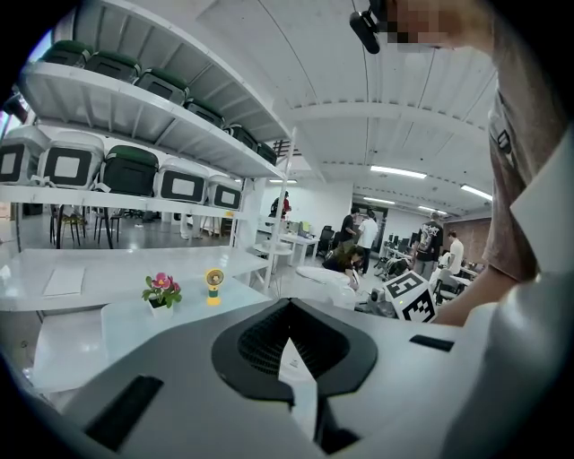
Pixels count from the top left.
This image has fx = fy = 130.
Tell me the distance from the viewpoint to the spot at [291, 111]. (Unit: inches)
73.2
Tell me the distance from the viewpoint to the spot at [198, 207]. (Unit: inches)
23.7
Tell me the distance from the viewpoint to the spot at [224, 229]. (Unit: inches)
133.4
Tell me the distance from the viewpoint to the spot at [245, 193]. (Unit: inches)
61.4
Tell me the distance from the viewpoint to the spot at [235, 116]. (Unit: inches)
37.6
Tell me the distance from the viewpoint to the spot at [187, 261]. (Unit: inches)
32.4
